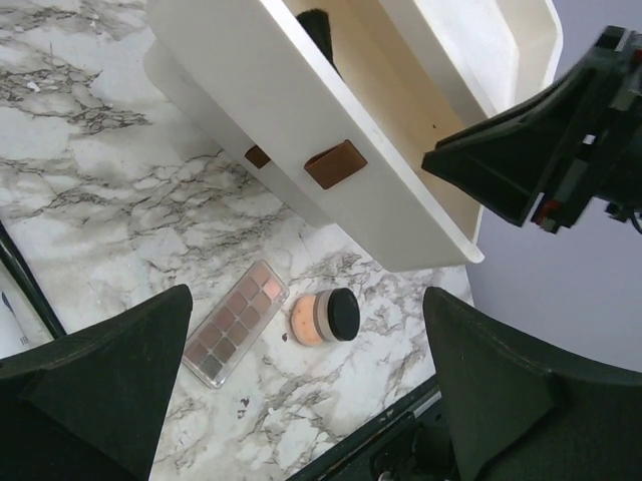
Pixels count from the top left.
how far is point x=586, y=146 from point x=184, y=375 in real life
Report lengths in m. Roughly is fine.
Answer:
about 0.35 metres
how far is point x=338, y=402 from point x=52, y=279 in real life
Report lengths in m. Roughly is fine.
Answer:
about 0.33 metres
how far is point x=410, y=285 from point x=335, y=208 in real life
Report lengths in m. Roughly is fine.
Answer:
about 0.37 metres
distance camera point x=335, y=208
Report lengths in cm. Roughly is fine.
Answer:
about 29 centimetres
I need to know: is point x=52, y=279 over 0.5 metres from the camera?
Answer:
no
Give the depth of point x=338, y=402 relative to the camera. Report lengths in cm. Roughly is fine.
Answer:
about 47 centimetres
